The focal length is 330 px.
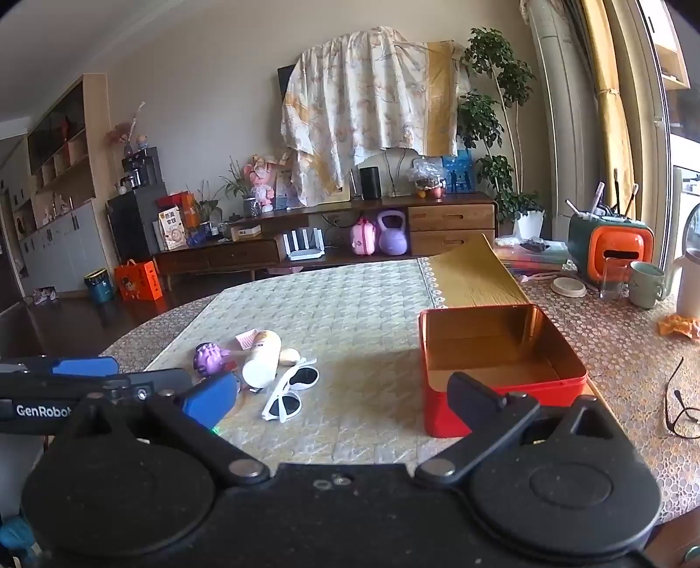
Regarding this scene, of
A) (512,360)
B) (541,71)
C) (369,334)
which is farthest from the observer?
(541,71)

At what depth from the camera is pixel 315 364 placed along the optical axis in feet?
1.570

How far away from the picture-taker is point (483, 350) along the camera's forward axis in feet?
1.450

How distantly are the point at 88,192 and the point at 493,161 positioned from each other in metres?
3.570

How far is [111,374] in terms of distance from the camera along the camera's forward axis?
0.199 metres

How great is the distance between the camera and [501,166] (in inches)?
65.30

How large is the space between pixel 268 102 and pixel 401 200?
1.174 metres

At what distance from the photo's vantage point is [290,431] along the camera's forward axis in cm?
35.5

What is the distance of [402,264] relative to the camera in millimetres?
824

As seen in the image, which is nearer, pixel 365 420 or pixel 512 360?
pixel 365 420

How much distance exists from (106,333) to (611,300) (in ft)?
8.680

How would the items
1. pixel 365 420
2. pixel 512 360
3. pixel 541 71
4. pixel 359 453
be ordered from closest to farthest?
pixel 359 453 < pixel 365 420 < pixel 512 360 < pixel 541 71

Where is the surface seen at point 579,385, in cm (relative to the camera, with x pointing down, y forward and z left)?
(9.0, 26.3, -24.3)

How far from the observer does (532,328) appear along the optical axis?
0.424 metres

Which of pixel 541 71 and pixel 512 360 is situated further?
pixel 541 71

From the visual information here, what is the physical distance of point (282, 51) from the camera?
5.761 feet

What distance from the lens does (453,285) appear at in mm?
668

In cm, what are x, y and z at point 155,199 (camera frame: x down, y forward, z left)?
(-83.5, 233.9, 159.0)

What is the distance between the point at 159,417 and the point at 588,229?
2.444 ft

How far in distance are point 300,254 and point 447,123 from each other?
4.167 feet

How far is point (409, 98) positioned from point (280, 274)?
149.9 cm

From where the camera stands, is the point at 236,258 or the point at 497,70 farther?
the point at 236,258

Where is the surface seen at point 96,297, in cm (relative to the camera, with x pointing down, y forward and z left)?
(-0.7, 245.1, 235.7)
